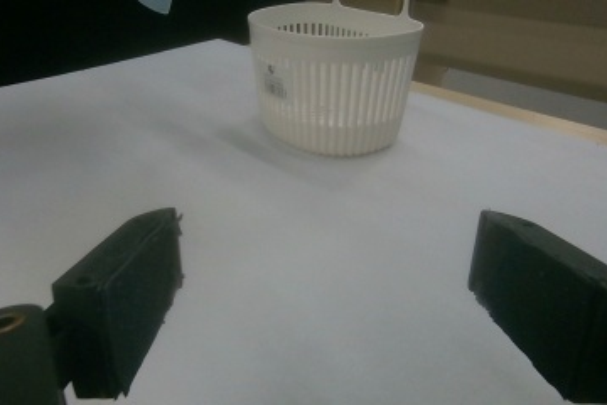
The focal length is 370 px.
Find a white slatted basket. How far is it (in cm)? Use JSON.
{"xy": [334, 75], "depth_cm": 28.3}
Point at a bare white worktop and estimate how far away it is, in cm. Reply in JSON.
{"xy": [297, 253], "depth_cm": 23.3}
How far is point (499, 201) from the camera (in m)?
0.276
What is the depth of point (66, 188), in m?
0.289
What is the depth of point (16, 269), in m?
0.222
